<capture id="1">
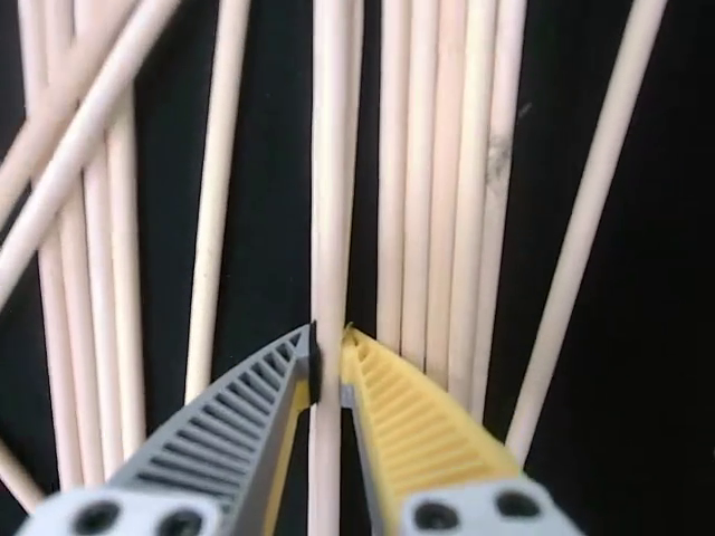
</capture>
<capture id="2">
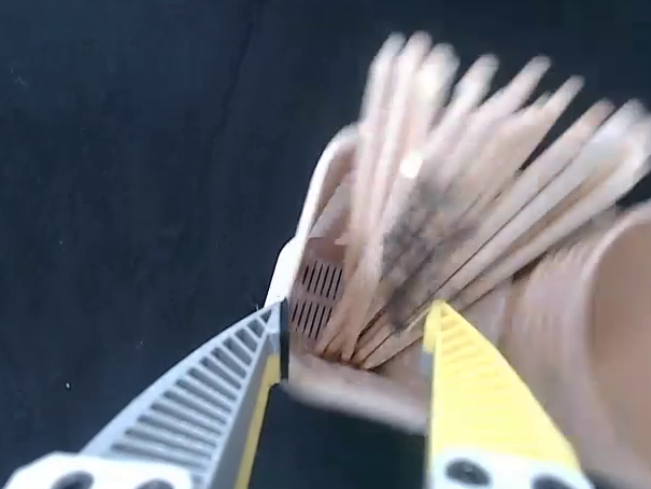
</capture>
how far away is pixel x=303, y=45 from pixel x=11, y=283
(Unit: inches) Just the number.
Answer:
8.9
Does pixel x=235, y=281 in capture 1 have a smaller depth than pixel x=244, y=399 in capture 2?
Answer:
no
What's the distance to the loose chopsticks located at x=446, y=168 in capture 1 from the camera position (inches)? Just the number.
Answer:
4.5
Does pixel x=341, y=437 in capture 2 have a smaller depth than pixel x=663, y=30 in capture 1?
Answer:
no
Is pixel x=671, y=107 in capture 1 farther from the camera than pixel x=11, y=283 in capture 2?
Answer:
no
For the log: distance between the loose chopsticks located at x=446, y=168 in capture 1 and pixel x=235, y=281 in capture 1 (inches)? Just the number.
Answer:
2.4
